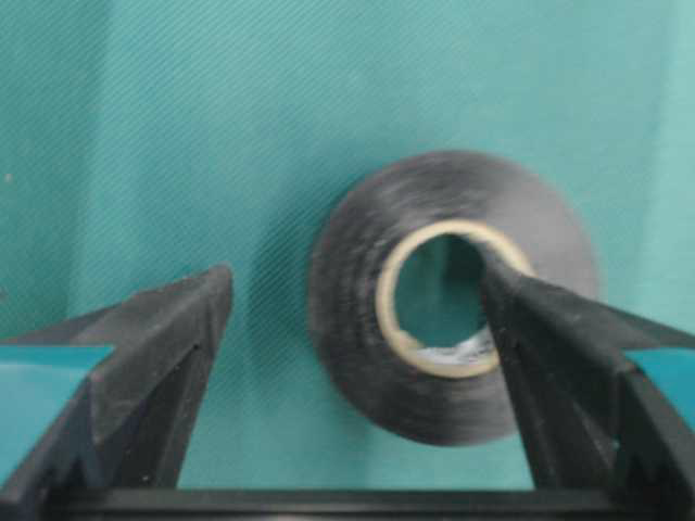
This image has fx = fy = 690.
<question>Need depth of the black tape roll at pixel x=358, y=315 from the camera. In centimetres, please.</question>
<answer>16.2 cm.</answer>
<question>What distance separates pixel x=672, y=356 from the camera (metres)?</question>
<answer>0.099 m.</answer>
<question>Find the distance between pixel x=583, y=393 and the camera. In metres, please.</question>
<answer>0.104 m.</answer>
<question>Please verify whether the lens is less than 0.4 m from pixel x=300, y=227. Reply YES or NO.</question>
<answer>YES.</answer>
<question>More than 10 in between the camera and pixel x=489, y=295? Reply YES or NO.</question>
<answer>NO.</answer>
